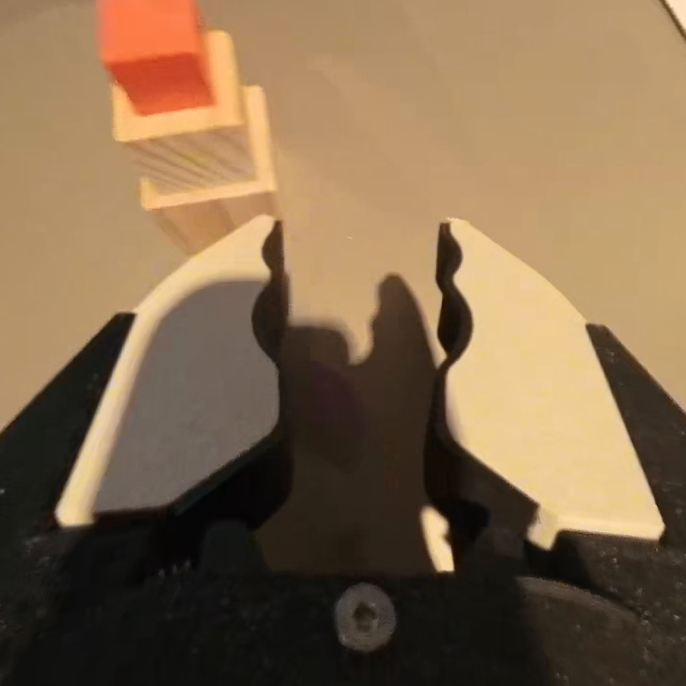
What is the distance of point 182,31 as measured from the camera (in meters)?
0.134

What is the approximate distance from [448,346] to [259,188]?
0.116m

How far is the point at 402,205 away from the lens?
0.245 m

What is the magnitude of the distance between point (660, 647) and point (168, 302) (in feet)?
0.269

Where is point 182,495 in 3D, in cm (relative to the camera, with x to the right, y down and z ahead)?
(-1.9, 1.8, 6.7)

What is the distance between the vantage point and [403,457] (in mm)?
223

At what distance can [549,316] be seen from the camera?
0.299 feet

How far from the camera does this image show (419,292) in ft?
0.776

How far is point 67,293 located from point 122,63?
0.135 m

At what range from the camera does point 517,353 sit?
0.275 feet

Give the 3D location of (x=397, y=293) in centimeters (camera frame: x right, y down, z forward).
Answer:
(2.6, -2.5, 23.6)

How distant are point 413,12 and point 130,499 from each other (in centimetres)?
29.4

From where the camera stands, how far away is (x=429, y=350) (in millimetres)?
231

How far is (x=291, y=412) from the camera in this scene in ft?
0.747

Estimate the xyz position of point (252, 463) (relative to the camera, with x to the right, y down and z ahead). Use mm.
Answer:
(-12, 15, 73)

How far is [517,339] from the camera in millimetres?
86
